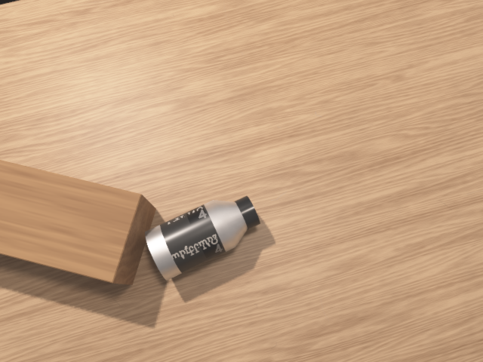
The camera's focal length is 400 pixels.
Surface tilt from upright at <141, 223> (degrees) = 0 deg
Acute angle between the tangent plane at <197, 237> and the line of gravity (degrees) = 78 deg
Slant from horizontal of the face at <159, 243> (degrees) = 10 deg
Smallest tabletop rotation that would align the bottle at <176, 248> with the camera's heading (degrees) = 64 deg
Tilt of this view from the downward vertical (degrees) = 16 deg
